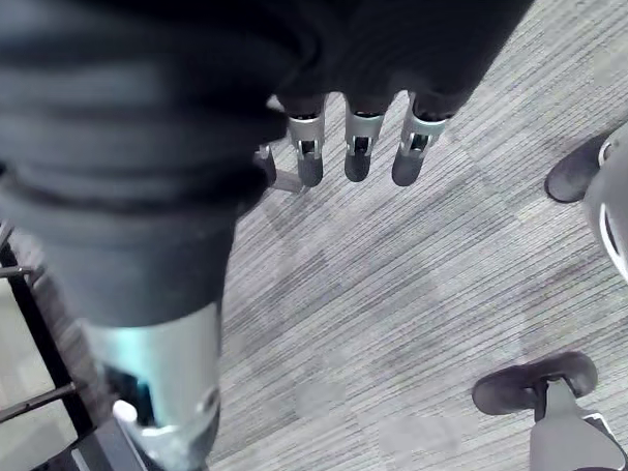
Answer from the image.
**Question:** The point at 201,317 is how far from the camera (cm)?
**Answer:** around 6.7 centimeters

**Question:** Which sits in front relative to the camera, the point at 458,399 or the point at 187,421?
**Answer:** the point at 187,421

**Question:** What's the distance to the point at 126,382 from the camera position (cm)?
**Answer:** around 6.6 centimeters

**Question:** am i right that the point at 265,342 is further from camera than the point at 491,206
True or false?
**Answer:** true

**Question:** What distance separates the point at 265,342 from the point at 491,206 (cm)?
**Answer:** around 49.9 centimeters

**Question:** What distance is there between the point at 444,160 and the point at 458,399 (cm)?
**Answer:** around 40.8 centimeters

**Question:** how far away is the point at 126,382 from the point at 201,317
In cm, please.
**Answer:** around 2.2 centimeters

